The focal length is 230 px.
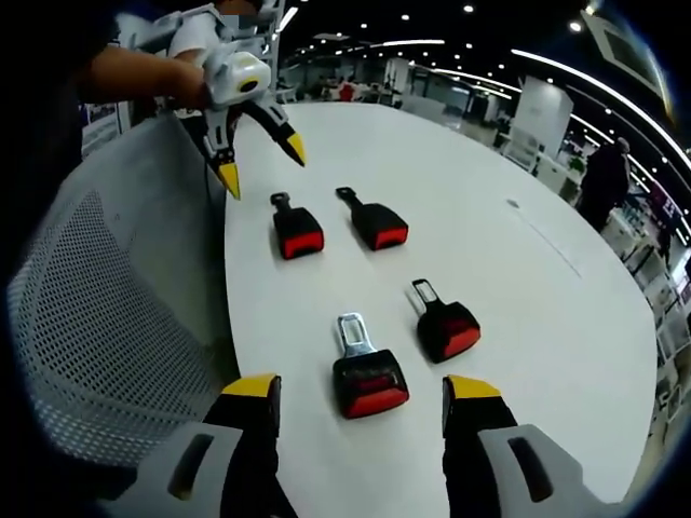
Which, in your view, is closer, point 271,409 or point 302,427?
point 271,409

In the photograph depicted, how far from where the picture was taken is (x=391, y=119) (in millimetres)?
1001

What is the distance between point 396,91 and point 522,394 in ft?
19.482

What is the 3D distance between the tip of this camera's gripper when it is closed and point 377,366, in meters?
0.037

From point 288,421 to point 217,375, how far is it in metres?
0.078

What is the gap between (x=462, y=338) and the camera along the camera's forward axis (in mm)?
179

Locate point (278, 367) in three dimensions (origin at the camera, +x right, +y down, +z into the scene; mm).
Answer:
(-62, 85, 174)

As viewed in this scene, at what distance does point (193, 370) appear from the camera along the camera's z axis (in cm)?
14.0

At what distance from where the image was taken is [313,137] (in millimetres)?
615

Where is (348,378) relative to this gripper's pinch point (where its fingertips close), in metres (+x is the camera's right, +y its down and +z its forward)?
(-0.007, 0.018, 0.026)

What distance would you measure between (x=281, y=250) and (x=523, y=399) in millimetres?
317

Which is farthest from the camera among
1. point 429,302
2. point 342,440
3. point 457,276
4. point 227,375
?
point 457,276

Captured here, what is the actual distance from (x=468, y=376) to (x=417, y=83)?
19.359ft

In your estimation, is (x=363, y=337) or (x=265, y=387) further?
(x=363, y=337)

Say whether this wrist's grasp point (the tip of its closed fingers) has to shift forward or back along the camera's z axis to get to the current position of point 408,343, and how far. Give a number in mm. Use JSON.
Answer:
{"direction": "forward", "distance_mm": 77}

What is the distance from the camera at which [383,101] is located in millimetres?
4390

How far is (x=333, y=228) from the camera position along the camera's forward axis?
0.305 metres

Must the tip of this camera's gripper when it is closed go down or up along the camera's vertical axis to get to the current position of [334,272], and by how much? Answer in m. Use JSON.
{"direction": "up", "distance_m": 0.056}

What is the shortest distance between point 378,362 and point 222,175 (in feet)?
0.917

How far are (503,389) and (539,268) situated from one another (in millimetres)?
251

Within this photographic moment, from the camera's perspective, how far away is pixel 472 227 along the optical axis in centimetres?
35.0

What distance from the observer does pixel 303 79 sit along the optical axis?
3.868 meters

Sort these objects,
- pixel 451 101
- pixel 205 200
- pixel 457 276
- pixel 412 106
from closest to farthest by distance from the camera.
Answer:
pixel 457 276 < pixel 205 200 < pixel 412 106 < pixel 451 101

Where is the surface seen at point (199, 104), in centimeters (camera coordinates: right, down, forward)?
(-19.6, -21.0, 18.7)

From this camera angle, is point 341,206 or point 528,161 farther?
point 528,161

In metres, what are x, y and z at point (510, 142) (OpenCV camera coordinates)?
(2.245, -1.768, 2.315)

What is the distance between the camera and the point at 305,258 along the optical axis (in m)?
0.263
